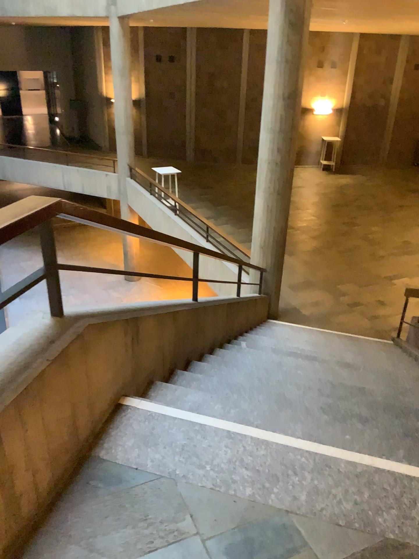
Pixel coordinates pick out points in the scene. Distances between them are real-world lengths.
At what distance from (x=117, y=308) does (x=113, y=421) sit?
1.58 ft

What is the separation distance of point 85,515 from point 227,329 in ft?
8.55

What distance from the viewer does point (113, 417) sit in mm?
1967

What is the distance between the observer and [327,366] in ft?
11.9

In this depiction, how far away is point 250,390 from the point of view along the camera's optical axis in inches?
103

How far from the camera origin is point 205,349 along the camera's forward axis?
3.45m

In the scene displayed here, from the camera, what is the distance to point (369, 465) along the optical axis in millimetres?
1749

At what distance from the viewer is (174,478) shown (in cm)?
167

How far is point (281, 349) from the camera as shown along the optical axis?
414 centimetres

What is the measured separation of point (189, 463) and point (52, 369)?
638 millimetres

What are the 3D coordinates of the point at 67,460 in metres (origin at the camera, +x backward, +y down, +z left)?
(-1.67, 0.68, 0.51)

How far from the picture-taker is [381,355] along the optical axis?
4410 millimetres

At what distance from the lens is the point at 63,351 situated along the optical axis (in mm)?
1549

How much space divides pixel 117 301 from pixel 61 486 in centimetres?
87

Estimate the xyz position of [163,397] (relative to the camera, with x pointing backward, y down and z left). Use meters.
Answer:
(-2.33, 0.62, 0.23)

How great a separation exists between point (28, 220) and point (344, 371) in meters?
2.81

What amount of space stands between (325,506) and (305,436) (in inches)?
14.7

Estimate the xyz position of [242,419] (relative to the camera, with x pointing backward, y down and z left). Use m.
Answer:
(-2.10, 0.66, -0.15)
